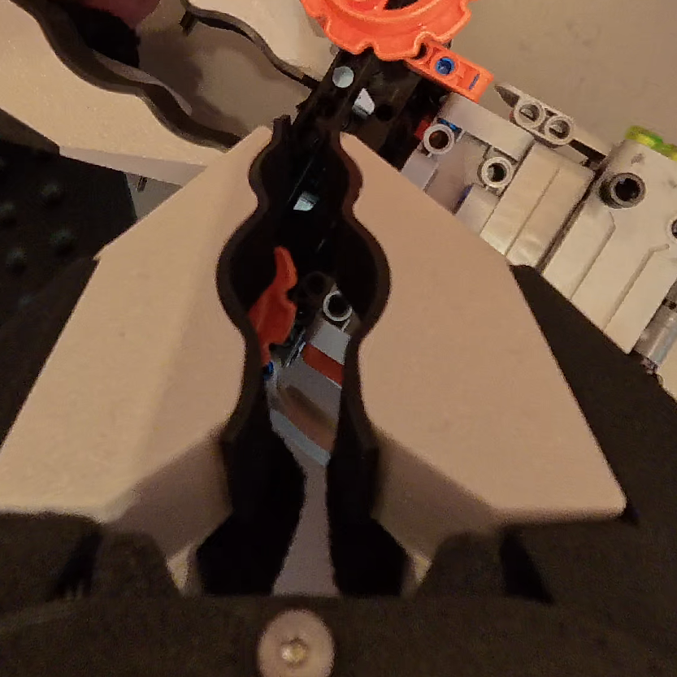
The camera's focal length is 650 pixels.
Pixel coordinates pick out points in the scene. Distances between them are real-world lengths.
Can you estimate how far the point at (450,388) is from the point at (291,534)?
205 millimeters
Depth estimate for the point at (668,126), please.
232 millimeters
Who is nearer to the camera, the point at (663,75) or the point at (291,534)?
the point at (663,75)
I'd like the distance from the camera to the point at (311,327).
156 millimeters
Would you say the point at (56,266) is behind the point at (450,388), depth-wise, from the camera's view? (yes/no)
yes
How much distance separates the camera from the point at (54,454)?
70 millimeters
